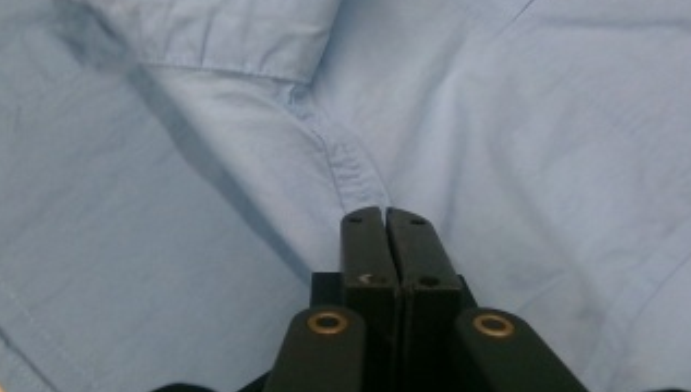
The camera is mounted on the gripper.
The range from the camera to pixel <495, 151> is 5.8 inches.
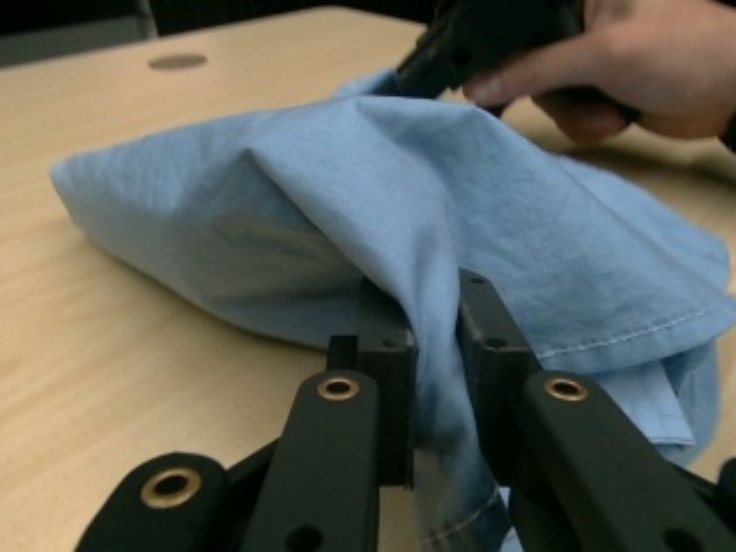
The range from the camera to pixel <60, 491> is 5.2 inches.
